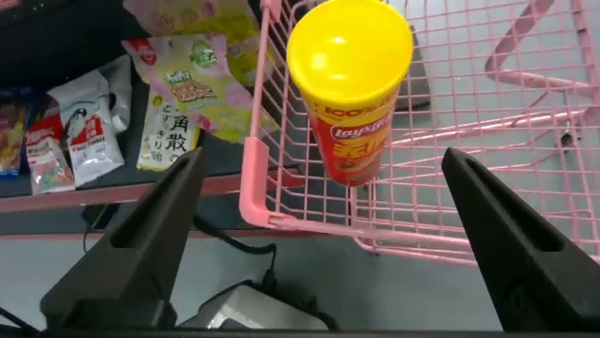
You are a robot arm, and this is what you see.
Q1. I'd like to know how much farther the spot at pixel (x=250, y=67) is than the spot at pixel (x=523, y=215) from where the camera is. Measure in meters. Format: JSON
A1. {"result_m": 0.440}

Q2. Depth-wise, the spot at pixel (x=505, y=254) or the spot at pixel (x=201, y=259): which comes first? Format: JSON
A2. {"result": "spot at pixel (x=505, y=254)"}

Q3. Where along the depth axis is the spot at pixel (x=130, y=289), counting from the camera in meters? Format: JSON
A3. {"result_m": 0.069}

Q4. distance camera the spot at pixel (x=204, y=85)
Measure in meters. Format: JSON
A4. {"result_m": 0.420}

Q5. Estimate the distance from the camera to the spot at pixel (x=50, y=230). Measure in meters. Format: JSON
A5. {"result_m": 1.217}

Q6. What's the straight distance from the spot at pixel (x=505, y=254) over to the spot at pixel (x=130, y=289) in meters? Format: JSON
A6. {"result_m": 0.096}

